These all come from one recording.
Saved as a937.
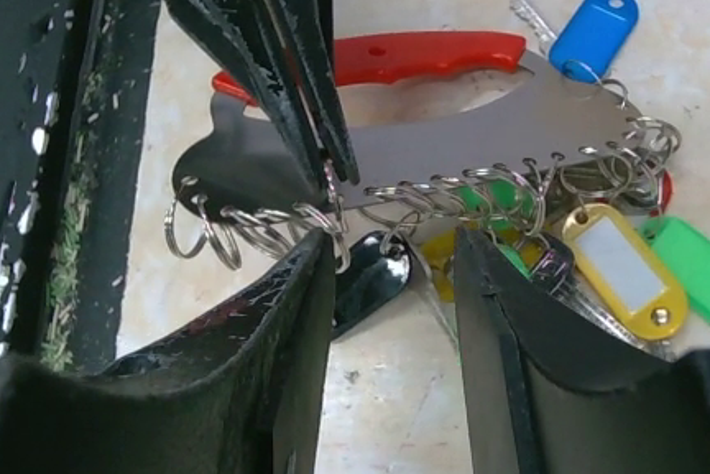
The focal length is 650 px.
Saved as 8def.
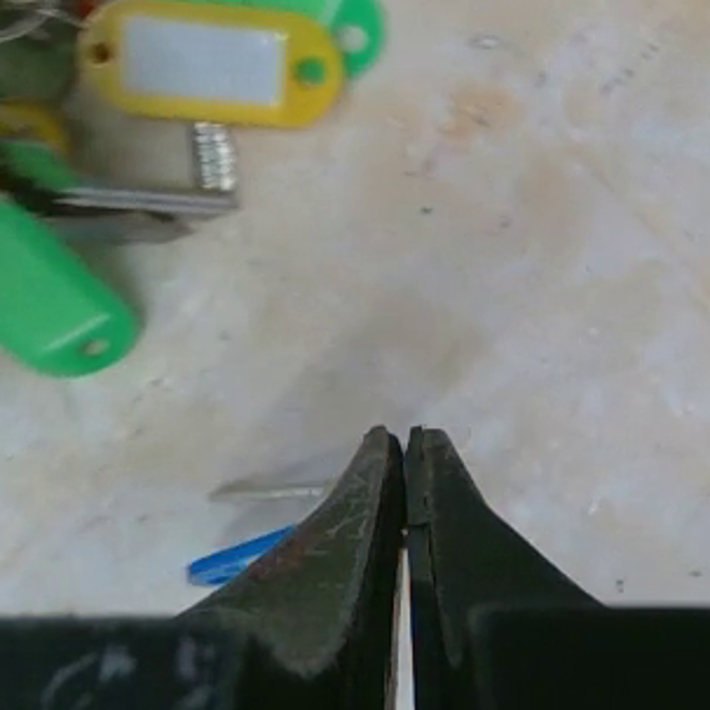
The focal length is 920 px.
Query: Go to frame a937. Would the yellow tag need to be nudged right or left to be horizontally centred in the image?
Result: Left.
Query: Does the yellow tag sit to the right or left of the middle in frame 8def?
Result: Left.
